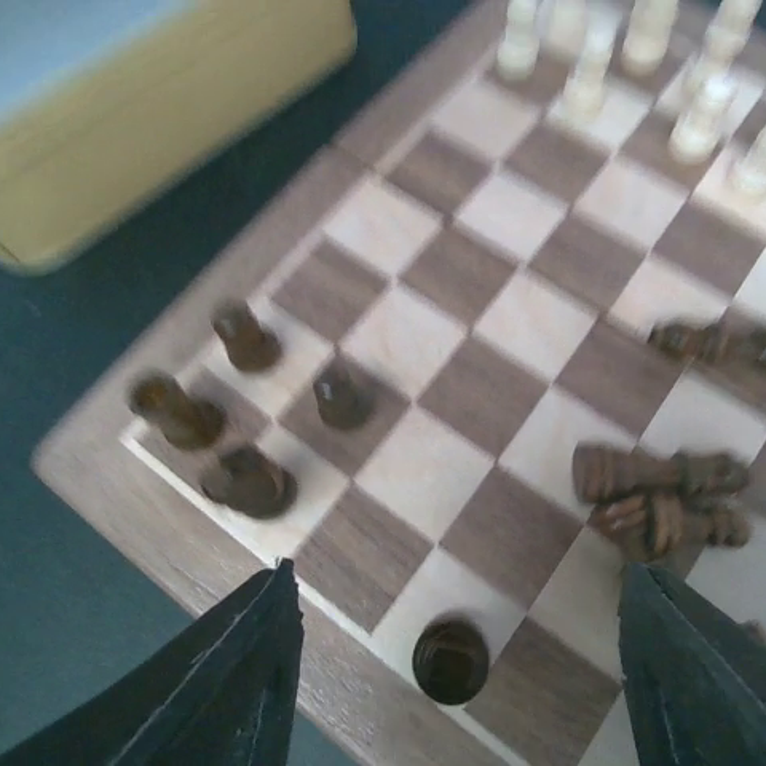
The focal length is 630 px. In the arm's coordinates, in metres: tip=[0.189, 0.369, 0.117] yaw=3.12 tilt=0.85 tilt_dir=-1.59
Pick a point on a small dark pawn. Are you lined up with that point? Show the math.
Small dark pawn: pixel (252, 347)
Where the gripper would land if lowered vertically: (461, 622)
Gap right in the picture ≈ -0.061 m
Gap up in the picture ≈ 0.075 m
Picture right, in the arm's axes = (cos(yaw), sin(yaw)) = (cos(3.12), sin(3.12)) = (-1.000, 0.022)
Picture up, in the arm's axes = (-sin(yaw), cos(yaw)) = (-0.022, -1.000)
Move = gap right × picture right + gap up × picture up = -0.061 × (-1.000, 0.022) + 0.075 × (-0.022, -1.000) = (0.059, -0.076) m
Goal = tip + move = (0.189, 0.369) + (0.059, -0.076) = (0.248, 0.293) m
Distance to move = √(0.059² + (-0.076)²) = 0.096 m
Lined up (within 0.02 m)? 0.096 ≥ 0.02, so no
